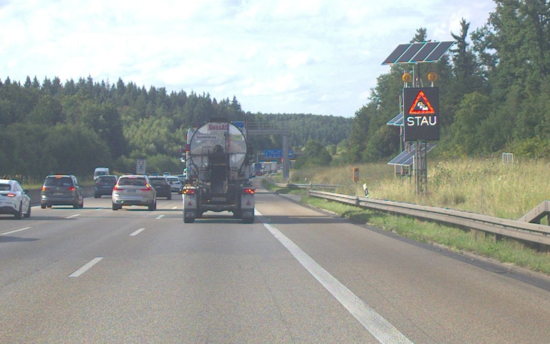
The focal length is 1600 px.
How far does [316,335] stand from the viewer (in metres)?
16.4

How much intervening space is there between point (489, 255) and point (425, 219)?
17847 millimetres

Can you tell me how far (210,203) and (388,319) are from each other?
130 feet

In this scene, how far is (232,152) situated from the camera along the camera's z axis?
5444cm

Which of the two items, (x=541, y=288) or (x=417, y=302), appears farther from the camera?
(x=541, y=288)

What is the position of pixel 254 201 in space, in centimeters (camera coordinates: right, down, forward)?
(-70, 97, 5387)

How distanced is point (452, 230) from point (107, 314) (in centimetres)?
2434

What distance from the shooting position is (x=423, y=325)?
17.6 m

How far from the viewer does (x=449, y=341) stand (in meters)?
15.8

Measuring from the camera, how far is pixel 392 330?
16.9m

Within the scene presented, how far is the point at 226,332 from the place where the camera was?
16578 millimetres

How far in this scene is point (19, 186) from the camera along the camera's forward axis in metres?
56.3

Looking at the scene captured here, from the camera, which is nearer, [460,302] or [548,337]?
[548,337]

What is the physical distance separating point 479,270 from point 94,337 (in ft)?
43.2

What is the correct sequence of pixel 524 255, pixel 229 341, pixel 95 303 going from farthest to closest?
pixel 524 255 → pixel 95 303 → pixel 229 341

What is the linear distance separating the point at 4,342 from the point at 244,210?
38727 millimetres

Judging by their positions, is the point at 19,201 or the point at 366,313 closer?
the point at 366,313

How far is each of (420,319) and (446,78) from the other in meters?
44.4

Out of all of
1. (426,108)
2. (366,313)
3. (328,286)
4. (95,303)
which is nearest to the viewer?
(366,313)

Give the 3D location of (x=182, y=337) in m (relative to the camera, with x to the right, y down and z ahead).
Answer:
(-0.93, 1.65, 16.00)

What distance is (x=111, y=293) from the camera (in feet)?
72.2

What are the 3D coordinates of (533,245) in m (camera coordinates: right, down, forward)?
(4.88, 1.37, 30.35)

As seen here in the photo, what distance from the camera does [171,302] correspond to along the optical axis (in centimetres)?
2048
